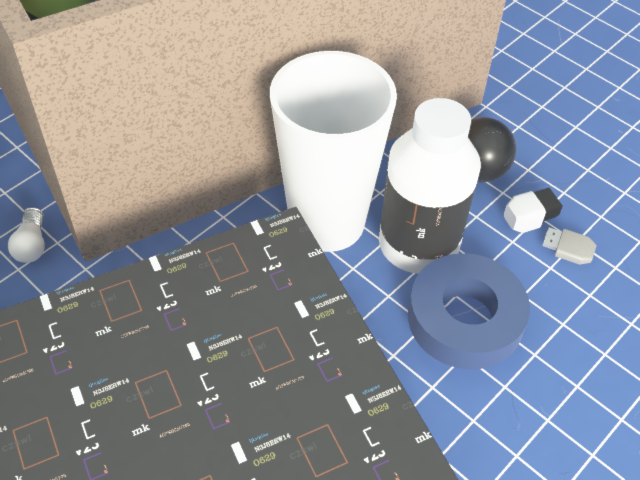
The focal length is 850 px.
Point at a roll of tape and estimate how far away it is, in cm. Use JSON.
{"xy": [458, 335], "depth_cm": 47.8}
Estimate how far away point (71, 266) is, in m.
0.52
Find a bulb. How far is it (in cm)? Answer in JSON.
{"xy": [28, 237], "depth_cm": 51.1}
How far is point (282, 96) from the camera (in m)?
0.48
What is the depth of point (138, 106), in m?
0.46
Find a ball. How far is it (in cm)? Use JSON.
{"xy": [492, 147], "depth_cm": 54.1}
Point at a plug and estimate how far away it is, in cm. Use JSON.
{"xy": [570, 245], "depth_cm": 53.4}
